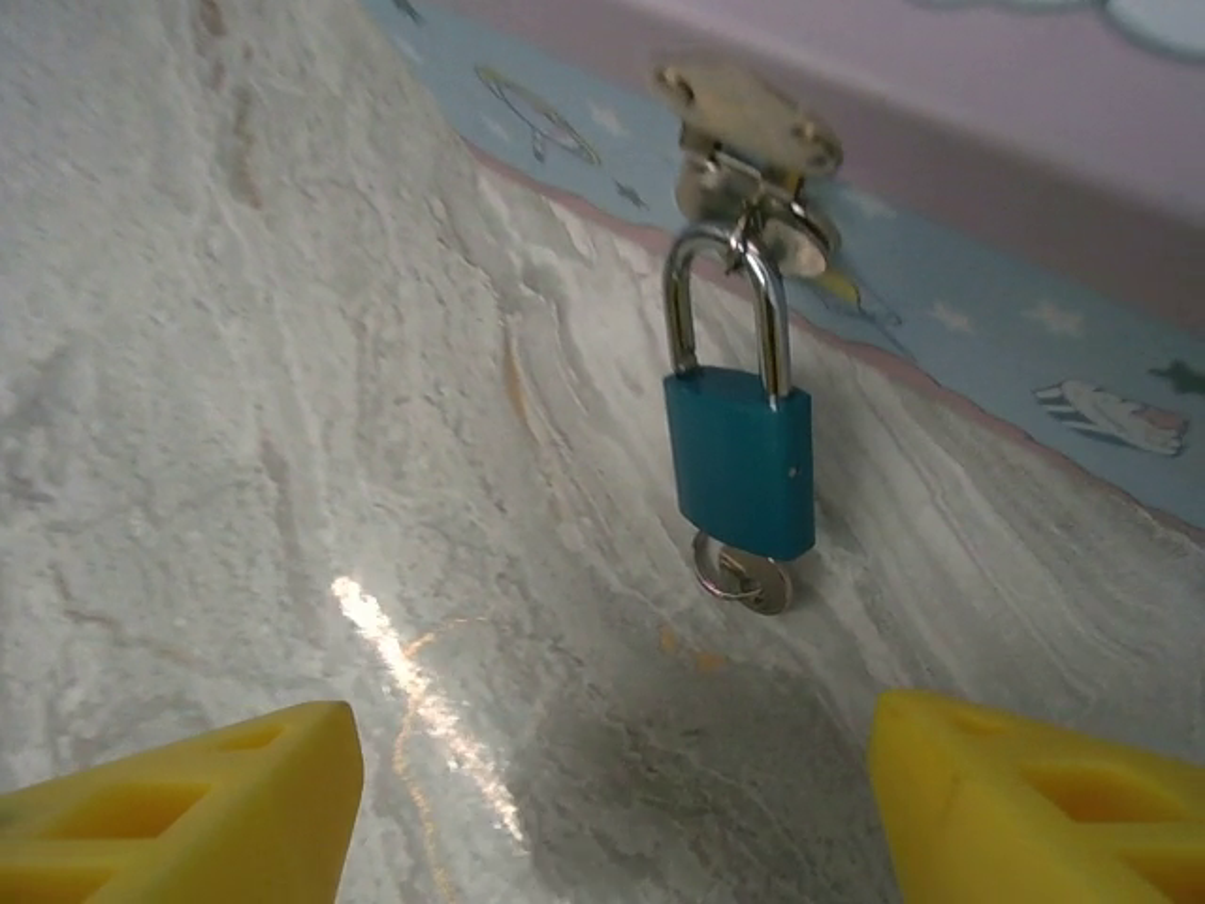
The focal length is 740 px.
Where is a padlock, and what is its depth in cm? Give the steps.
Location: (739, 422)
Edges: (665, 394), (797, 389)
Apparent size = √((797 - 665)² + (394 - 389)²) = 132 px
Real size ≈ 1.9 cm
Distance = focal length · real size / apparent size = 740 · 1.9 / 132 = 10.7 cm
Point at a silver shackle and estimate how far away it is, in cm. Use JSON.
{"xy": [729, 243], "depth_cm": 9.1}
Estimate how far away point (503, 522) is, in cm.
14.1
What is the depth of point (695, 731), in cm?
12.4
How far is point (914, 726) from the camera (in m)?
0.08
